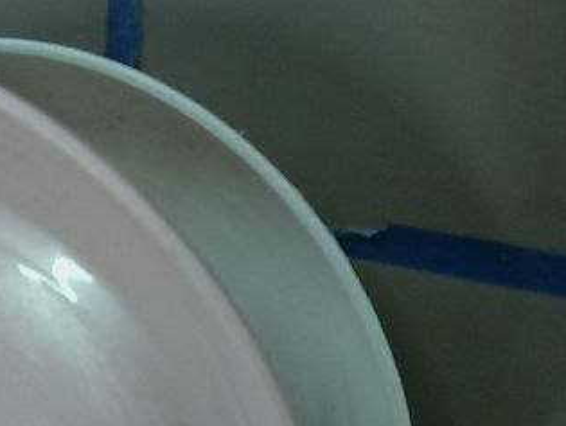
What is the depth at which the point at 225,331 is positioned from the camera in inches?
6.52

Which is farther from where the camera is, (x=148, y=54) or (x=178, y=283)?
(x=148, y=54)

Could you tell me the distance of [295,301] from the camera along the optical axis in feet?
0.646

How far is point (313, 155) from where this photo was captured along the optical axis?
0.653 feet

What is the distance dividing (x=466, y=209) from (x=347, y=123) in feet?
0.110

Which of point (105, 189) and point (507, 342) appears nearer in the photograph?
point (105, 189)

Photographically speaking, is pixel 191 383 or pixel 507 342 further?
pixel 507 342

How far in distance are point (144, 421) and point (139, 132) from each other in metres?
0.069

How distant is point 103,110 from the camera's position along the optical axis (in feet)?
0.657

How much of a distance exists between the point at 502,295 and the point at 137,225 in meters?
0.085

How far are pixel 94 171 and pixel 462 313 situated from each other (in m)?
0.091

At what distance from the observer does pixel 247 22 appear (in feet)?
0.653

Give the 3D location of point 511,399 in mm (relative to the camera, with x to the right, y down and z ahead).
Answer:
(54, 44, 195)

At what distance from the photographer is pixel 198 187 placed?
7.82 inches

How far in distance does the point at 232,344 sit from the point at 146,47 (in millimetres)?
83

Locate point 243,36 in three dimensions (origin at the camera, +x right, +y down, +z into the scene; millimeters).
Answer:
(-9, -41, 200)

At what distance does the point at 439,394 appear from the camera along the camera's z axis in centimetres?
20.0

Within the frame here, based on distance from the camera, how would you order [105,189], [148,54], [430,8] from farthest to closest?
[148,54]
[430,8]
[105,189]

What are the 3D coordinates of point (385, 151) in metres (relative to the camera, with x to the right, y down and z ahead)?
(0.023, -0.014, 0.194)

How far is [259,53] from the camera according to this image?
0.199m

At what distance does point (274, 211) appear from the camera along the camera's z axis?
19.6 centimetres

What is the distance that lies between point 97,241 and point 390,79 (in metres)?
0.075

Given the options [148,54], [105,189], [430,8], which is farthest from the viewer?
[148,54]
